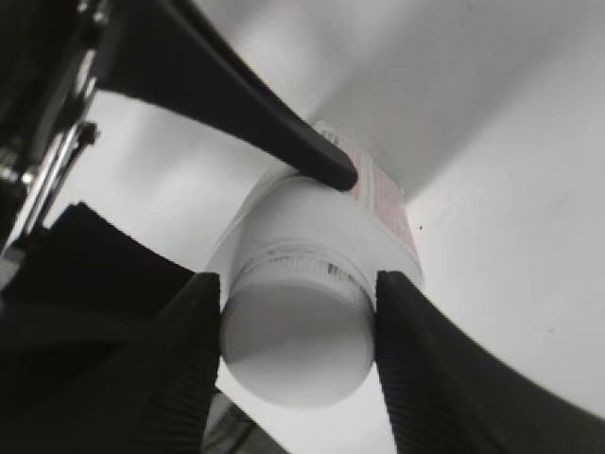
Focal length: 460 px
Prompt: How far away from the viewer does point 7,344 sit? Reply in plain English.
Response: The distance from the camera to point 7,344 comes out to 0.123 m.

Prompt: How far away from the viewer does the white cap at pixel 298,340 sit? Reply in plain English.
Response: The distance from the camera to the white cap at pixel 298,340 comes out to 0.109 m.

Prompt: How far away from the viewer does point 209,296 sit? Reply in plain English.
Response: The distance from the camera to point 209,296 comes out to 0.104 m.

